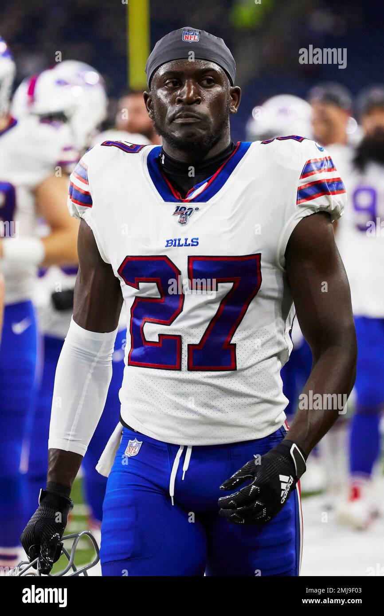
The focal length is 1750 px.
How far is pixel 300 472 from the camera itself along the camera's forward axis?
113 inches

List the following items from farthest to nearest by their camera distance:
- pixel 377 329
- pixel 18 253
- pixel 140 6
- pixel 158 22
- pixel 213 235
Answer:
pixel 158 22 → pixel 140 6 → pixel 377 329 → pixel 18 253 → pixel 213 235

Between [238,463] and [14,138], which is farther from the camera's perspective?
[14,138]

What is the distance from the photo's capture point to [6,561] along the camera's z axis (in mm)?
5961

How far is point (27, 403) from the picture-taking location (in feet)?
19.7

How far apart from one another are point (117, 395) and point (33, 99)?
52.5 inches

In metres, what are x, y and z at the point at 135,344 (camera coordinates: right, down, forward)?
(-0.10, 0.07, 3.20)

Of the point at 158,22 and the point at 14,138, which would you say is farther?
the point at 158,22

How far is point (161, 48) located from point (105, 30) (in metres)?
18.3

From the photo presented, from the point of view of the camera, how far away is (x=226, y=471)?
3043 mm

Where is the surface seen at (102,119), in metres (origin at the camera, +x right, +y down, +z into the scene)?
(-0.35, -0.74, 6.94)

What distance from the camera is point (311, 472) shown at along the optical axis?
9.12m

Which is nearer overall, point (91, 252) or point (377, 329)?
point (91, 252)

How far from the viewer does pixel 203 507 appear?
305cm

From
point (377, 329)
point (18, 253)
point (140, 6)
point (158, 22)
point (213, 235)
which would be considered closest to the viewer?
point (213, 235)

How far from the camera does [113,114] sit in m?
11.0

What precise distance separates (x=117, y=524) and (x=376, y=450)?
450cm

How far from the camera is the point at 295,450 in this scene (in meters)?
2.87

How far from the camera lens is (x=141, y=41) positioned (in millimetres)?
15078

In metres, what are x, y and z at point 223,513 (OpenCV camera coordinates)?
(0.05, 0.33, 2.78)

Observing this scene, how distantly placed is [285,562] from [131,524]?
0.90ft

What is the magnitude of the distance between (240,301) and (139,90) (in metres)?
5.21

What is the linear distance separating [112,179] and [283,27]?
1829 centimetres
